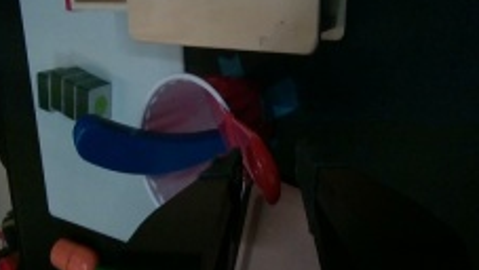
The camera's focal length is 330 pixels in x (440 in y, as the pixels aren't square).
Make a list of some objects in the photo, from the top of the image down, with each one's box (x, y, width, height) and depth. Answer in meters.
green block: [38, 70, 15, 42], 0.418 m
green block: [76, 76, 36, 42], 0.399 m
blue spoon: [74, 114, 154, 61], 0.235 m

